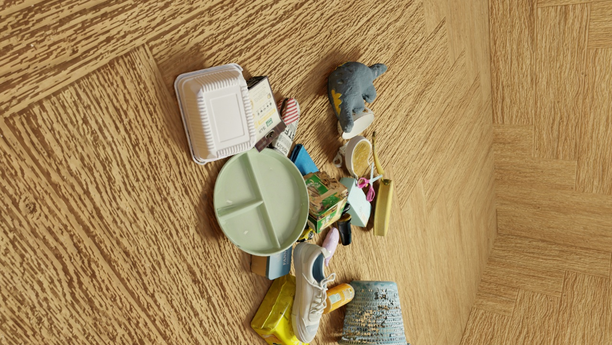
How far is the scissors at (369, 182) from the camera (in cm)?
133.1
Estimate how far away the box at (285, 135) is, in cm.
101.5
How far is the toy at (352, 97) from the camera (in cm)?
119.4
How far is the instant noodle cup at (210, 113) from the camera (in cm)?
81.3
